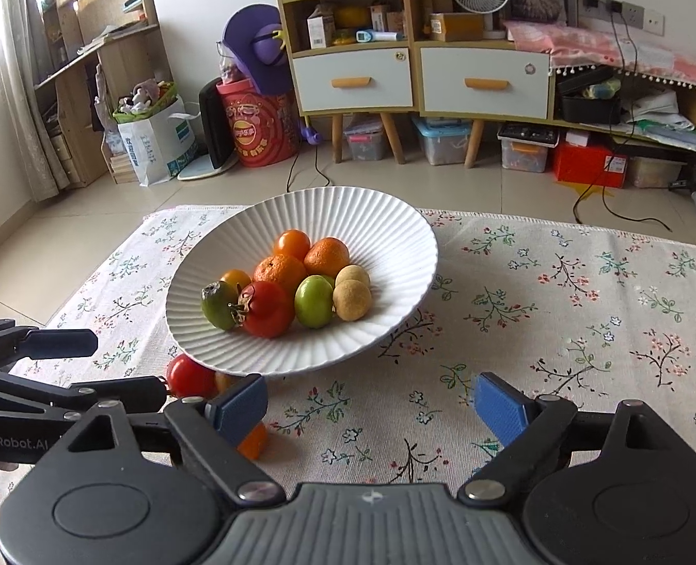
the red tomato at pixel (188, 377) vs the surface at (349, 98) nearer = red tomato at pixel (188, 377)
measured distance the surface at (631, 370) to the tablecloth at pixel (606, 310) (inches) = 2.3
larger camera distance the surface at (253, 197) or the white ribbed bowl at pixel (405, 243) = surface at (253, 197)
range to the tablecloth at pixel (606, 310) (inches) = 9.8
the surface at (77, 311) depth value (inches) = 14.2
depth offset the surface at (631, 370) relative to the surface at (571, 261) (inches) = -3.5
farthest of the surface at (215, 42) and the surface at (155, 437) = surface at (215, 42)
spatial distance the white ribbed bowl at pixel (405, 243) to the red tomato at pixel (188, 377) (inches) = 7.3
